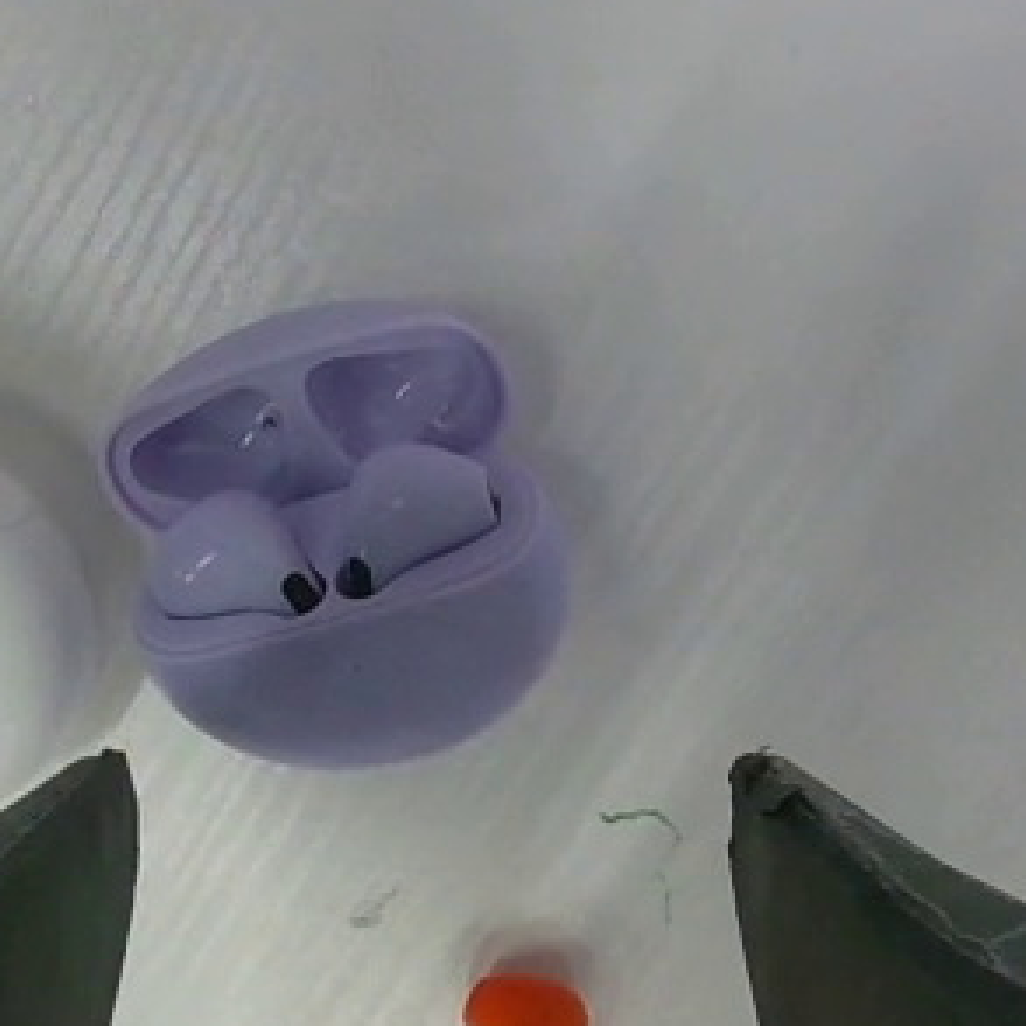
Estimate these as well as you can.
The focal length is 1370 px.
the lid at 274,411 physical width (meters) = 0.02
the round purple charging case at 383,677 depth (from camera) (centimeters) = 15
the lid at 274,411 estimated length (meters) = 0.05
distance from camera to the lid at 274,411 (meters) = 0.15
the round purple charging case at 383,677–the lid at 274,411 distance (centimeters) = 3
